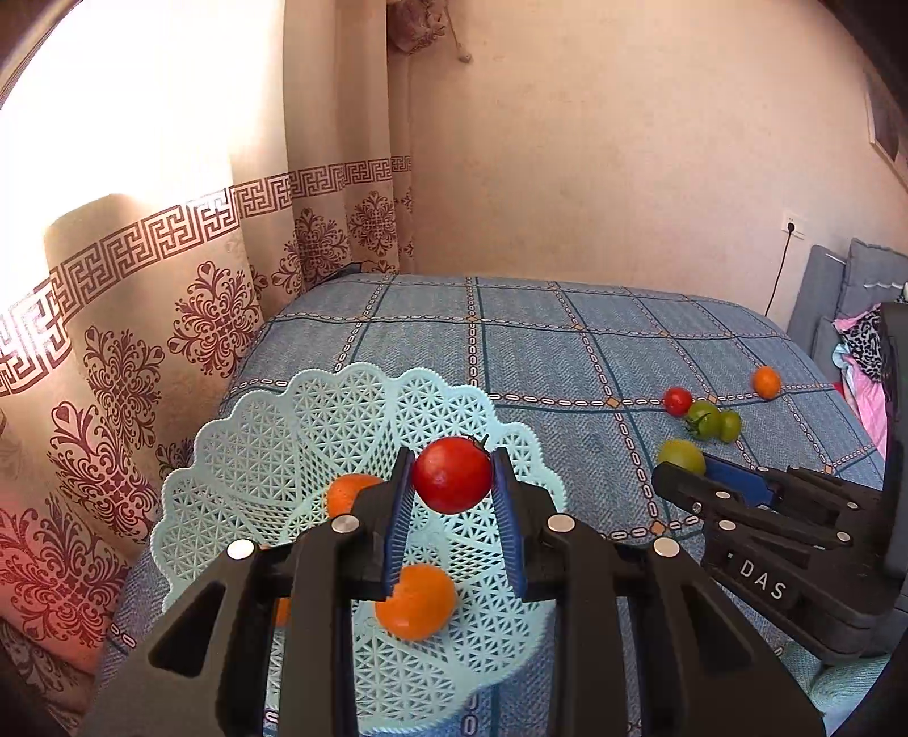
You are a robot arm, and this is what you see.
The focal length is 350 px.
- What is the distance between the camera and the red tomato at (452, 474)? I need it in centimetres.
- Estimated at 10.7 cm.
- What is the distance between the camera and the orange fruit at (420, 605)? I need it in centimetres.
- Estimated at 13.1 cm.
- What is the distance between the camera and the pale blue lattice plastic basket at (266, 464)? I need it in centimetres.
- Estimated at 20.3 cm.
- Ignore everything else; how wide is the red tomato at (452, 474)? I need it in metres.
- It measures about 0.026 m.
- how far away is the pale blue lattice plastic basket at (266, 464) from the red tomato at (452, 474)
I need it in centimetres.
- I'd say 15.8 cm.
